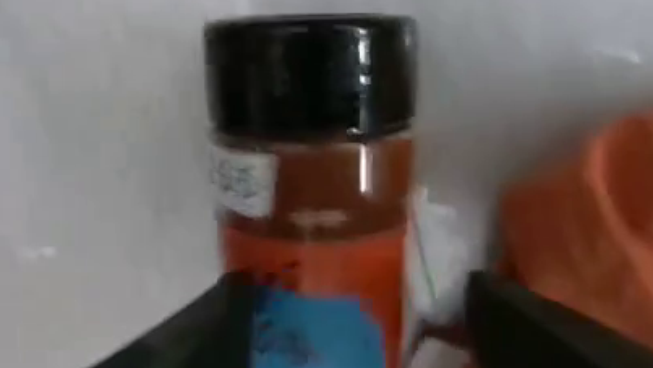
> From where this photo was taken, how far away is the spot at 478,133, in centimetres? Number only.
13.9
> Say which is nearer to the lens: the spot at 167,15 or the spot at 336,138.
spot at 336,138
> Which sits closer to the camera, the spot at 47,25 or the spot at 227,331, in this frame?
spot at 227,331
> So which is further, the spot at 574,135 or the spot at 308,25?
spot at 574,135
> how far between the spot at 336,138 and the spot at 167,15
[centimetres] Number only.
7.2
